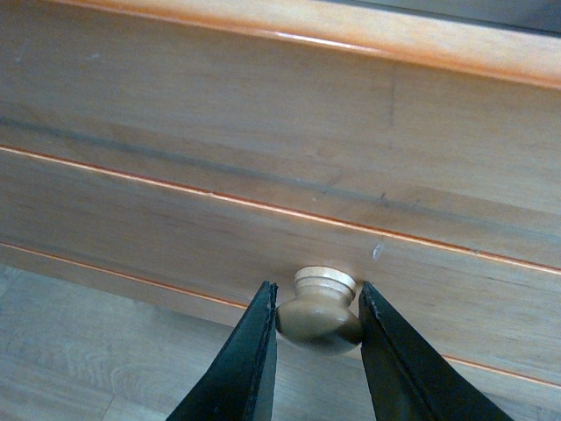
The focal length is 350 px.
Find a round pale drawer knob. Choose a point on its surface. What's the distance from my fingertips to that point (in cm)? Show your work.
Where the fingertips would meet: at (308, 293), depth ≈ 10.0 cm
Round pale drawer knob: at (323, 317), depth ≈ 8.5 cm
Forward = object depth − fingertip depth = 8.5 − 10.0 = -1.5 cm
Right of the fingertips ≈ 0.3 cm
Down from the fingertips ≈ 0.3 cm
Total distance = √(forward² + right² + down²) = √((-1.5)² + 0.3² + 0.3²) = 1.6 cm
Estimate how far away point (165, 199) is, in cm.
8.9
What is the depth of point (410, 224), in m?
0.08
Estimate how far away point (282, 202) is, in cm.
8.0
